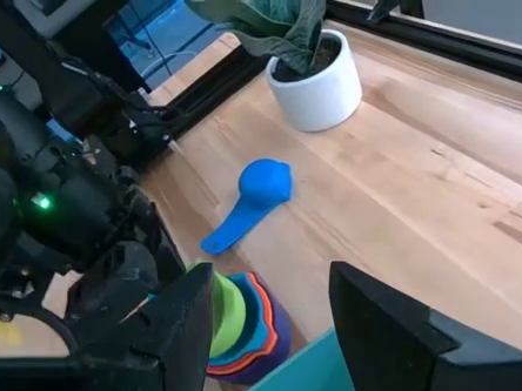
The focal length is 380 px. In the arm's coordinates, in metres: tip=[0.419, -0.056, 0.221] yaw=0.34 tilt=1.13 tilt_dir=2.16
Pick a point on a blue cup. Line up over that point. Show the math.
Blue cup: pixel (251, 201)
Going straight down, the gripper lands: below the picture
Error right in the picture ≈ -0.104 m
Error up in the picture ≈ 0.235 m
Picture right, in the arm's axes = (cos(yaw), sin(yaw)) = (cos(0.34), sin(0.34)) = (0.943, 0.333)
Picture up, in the arm's axes = (-sin(yaw), cos(yaw)) = (-0.333, 0.943)
Move = error right × picture right + error up × picture up = -0.104 × (0.943, 0.333) + 0.235 × (-0.333, 0.943) = (-0.176, 0.187) m
Goal = tip + move = (0.419, -0.056) + (-0.176, 0.187) = (0.243, 0.131) m
Length of the move = √((-0.176)² + 0.187²) = 0.257 m
Lined up before the move (within 0.02 m)? 0.257 ≥ 0.02, so no
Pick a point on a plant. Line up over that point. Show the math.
Plant: pixel (319, 81)
Going straight down, the gripper lands: below the picture
Error right in the picture ≈ 0.007 m
Error up in the picture ≈ 0.321 m
Picture right, in the arm's axes = (cos(yaw), sin(yaw)) = (cos(0.34), sin(0.34)) = (0.943, 0.333)
Picture up, in the arm's axes = (-sin(yaw), cos(yaw)) = (-0.333, 0.943)
Move = error right × picture right + error up × picture up = 0.007 × (0.943, 0.333) + 0.321 × (-0.333, 0.943) = (-0.100, 0.305) m
Goal = tip + move = (0.419, -0.056) + (-0.100, 0.305) = (0.319, 0.249) m
Length of the move = √((-0.100)² + 0.305²) = 0.321 m
Lined up before the move (within 0.02 m)? 0.321 ≥ 0.02, so no
